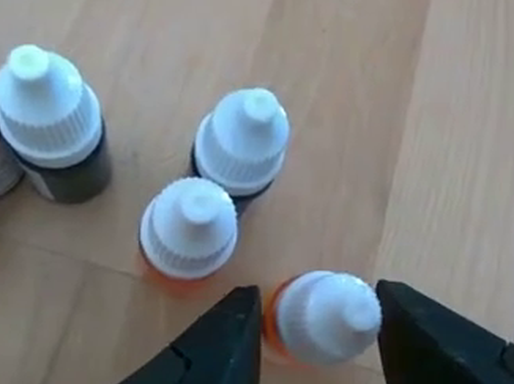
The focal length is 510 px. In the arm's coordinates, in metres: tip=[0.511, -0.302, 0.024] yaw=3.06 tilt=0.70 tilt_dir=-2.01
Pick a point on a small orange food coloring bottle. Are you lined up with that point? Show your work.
Small orange food coloring bottle: at (322, 317)
Spot straight below the gripper: (314, 296)
Gap right in the picture ≈ -0.007 m
Gap up in the picture ≈ -0.007 m
Picture right, in the arm's axes = (cos(yaw), sin(yaw)) = (cos(3.06), sin(3.06)) = (-0.997, 0.082)
Picture up, in the arm's axes = (-sin(yaw), cos(yaw)) = (-0.082, -0.997)
Move = gap right · picture right + gap up · picture up = -0.007 · (-0.997, 0.082) + (-0.007) · (-0.082, -0.997) = (0.008, 0.006) m
New position = tip + move = (0.511, -0.302) + (0.008, 0.006) = (0.519, -0.296) m
Length of the move = √(0.008² + 0.006²) = 0.010 m
Lined up (within 0.02 m)? 0.010 < 0.02, so yes
